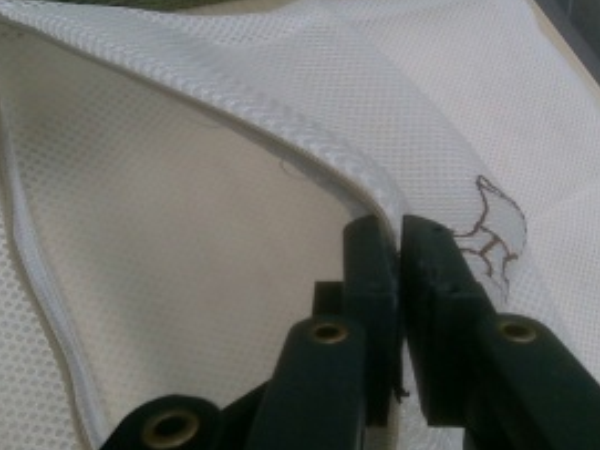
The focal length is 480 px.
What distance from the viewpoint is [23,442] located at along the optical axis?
19.1cm

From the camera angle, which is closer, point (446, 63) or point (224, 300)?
point (224, 300)

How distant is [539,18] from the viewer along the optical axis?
0.376 meters

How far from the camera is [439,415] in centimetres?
7.3

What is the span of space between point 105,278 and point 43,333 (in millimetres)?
31

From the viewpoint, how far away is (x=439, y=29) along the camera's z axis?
1.117ft

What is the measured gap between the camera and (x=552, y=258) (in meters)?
0.291

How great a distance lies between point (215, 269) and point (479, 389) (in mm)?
176

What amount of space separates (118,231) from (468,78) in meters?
0.250

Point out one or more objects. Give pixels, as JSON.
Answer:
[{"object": "mesh bag", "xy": [211, 178]}]

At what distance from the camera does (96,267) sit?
0.723ft

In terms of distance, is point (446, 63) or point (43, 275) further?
point (446, 63)

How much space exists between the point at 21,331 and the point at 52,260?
31 mm

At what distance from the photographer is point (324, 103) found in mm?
284

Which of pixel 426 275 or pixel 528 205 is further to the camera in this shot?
pixel 528 205

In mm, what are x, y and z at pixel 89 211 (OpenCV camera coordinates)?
(-95, -6, 229)

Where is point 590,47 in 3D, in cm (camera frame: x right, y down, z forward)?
(80.9, -49.5, 125.9)

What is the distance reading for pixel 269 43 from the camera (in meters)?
0.296
